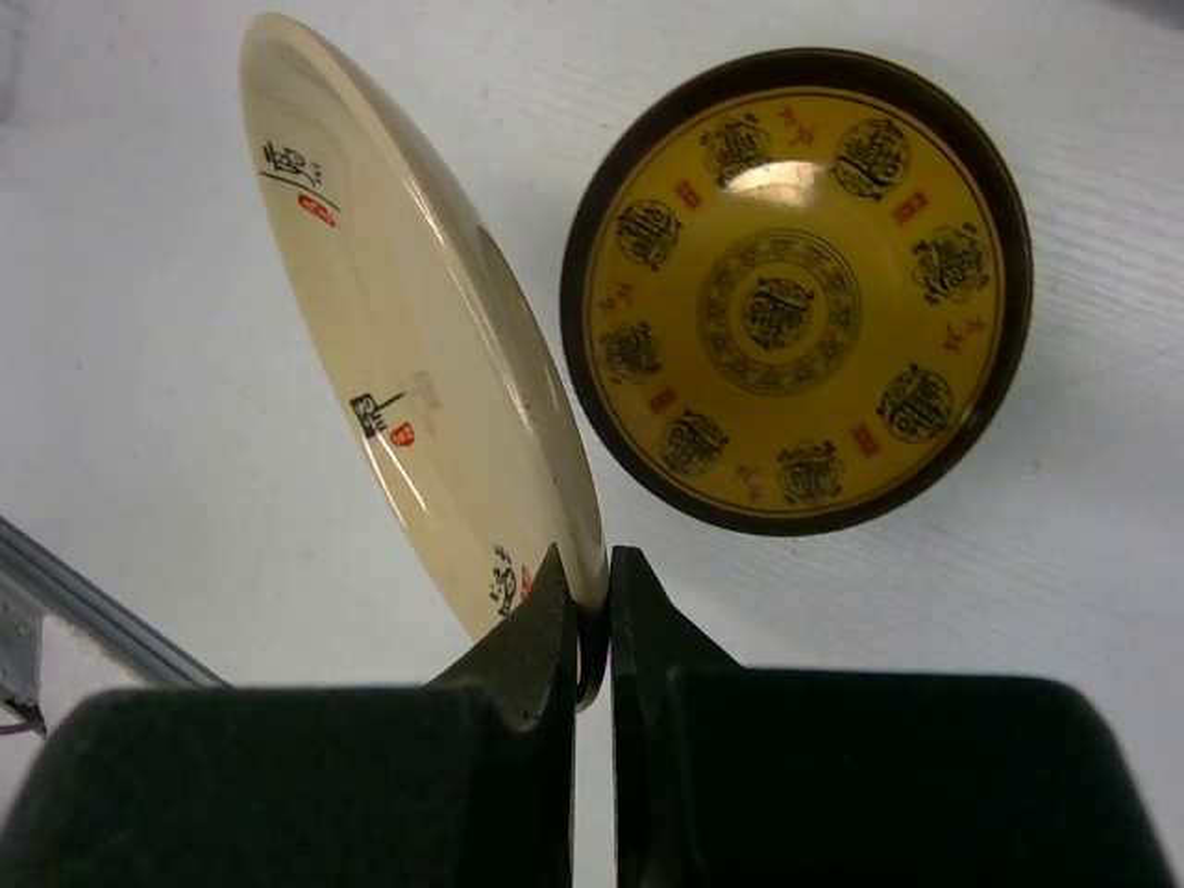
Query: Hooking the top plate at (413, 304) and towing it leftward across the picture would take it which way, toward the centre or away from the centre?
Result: away from the centre
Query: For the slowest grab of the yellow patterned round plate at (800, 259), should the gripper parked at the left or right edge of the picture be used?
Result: left
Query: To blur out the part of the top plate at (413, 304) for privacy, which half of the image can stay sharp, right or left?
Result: right
